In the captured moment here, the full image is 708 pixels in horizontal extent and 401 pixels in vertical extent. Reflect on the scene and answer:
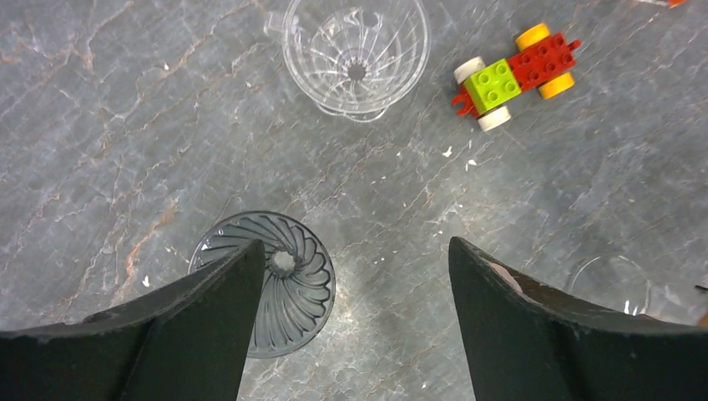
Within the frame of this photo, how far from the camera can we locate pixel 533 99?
0.339 m

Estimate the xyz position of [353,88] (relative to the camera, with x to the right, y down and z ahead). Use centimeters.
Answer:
(-0.6, -10.6, 33.7)

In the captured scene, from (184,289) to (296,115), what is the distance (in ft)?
0.881

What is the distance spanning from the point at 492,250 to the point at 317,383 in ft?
0.700

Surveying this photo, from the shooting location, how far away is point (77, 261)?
13.62 inches

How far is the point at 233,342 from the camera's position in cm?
11.0

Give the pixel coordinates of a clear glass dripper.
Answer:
(356,54)

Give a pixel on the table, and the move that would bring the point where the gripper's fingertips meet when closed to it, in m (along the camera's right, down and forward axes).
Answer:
[376, 192], offset (0.018, -0.027, 0.194)

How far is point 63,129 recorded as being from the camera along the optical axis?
1.115 feet

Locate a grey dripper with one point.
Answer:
[296, 280]

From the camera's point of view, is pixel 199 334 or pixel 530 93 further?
pixel 530 93

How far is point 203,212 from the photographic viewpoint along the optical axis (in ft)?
1.128

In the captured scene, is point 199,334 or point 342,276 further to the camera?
point 342,276

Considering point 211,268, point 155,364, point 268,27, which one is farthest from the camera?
point 268,27

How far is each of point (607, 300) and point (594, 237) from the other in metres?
0.063

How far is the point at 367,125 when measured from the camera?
34.0 centimetres

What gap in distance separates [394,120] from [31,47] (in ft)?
1.141

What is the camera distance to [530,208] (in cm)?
34.4

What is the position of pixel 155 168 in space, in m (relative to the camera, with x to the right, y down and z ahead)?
(-0.194, -0.032, 0.342)

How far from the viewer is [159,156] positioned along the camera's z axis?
0.341 m
